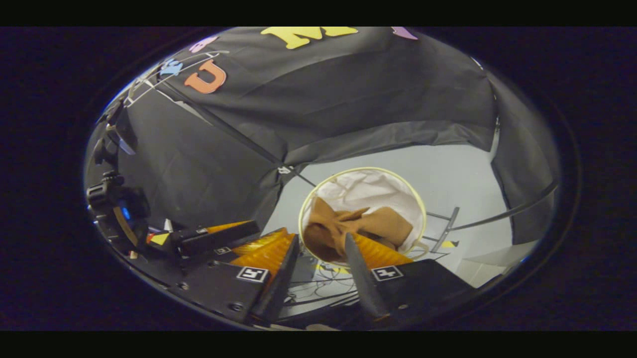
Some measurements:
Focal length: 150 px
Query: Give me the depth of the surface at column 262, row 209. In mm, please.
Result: Approximately 1251 mm.
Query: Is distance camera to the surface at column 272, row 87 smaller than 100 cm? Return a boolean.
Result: True
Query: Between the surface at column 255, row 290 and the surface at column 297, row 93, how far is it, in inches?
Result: Looks like 30.8 in.
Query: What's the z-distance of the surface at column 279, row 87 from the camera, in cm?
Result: Around 51.1 cm.
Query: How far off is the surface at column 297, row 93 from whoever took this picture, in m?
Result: About 0.565 m from the camera.
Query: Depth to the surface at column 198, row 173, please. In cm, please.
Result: The surface at column 198, row 173 sits about 70.9 cm away.
